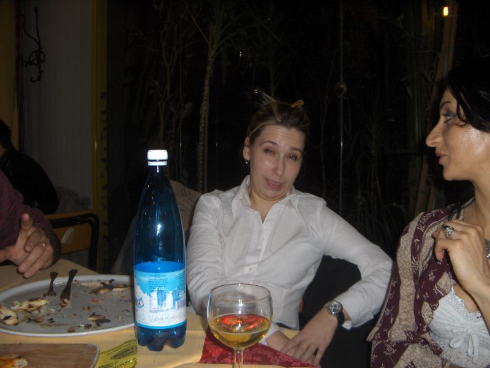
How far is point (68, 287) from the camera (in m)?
1.015
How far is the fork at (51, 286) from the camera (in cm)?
104.0
